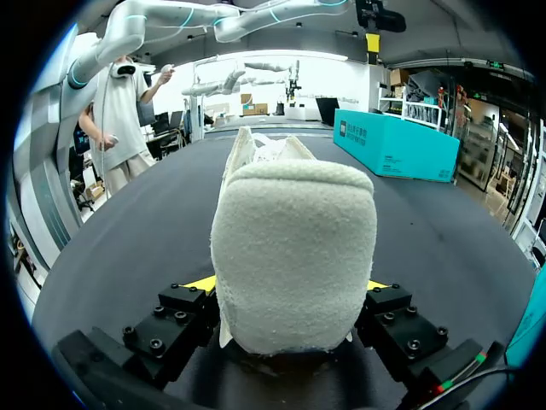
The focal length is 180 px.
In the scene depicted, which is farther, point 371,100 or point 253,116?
point 371,100

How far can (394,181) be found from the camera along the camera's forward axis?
1.140 ft

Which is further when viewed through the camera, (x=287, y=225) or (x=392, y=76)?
(x=392, y=76)

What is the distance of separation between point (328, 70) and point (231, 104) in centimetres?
251.3

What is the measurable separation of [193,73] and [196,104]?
394 mm

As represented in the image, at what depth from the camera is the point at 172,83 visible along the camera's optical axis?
2738 mm

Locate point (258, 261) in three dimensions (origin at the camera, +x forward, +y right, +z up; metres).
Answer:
(0.056, -0.009, -0.017)

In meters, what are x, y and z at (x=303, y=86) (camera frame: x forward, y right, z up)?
(3.488, 0.397, 2.910)

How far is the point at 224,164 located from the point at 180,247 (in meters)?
0.29

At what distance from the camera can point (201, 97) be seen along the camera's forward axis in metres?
1.60

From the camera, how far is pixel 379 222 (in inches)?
8.69

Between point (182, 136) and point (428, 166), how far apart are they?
2.59m

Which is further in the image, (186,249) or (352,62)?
(352,62)

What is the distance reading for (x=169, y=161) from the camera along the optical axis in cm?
50.1

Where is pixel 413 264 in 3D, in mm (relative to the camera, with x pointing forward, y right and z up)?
(154, 139, -59)

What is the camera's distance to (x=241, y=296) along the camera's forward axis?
0.194 ft

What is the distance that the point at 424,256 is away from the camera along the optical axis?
0.16 m

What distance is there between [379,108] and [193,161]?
4.99 m

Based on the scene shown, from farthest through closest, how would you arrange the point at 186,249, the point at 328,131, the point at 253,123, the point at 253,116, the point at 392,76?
the point at 392,76 > the point at 253,116 > the point at 253,123 > the point at 328,131 > the point at 186,249

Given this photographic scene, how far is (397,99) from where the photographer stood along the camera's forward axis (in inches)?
114.97

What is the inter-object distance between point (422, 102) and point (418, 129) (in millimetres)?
3445

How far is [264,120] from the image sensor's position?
155.7 centimetres

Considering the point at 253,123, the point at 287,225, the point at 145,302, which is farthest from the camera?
the point at 253,123
